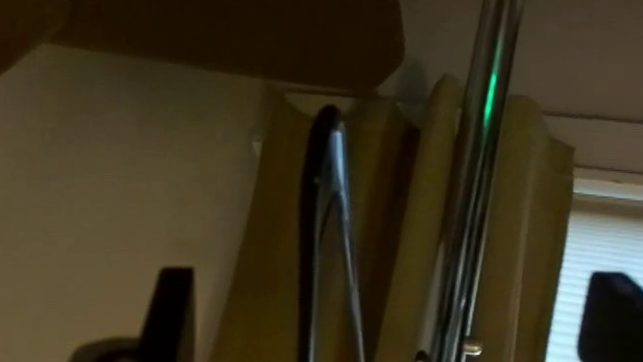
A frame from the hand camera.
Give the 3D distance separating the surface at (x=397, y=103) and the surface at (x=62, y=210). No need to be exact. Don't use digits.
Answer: Seventy-four centimetres
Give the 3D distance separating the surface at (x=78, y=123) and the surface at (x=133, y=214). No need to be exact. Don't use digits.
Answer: Twenty-eight centimetres
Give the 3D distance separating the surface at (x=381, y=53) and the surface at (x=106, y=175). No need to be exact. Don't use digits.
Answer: Sixty-six centimetres
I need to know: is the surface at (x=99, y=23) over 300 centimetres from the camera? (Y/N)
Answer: N
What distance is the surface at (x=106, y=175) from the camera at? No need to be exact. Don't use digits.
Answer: One hundred fifty-four centimetres
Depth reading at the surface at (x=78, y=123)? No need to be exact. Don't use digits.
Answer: One hundred sixty-one centimetres
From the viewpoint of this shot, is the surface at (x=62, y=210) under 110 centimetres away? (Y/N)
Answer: N
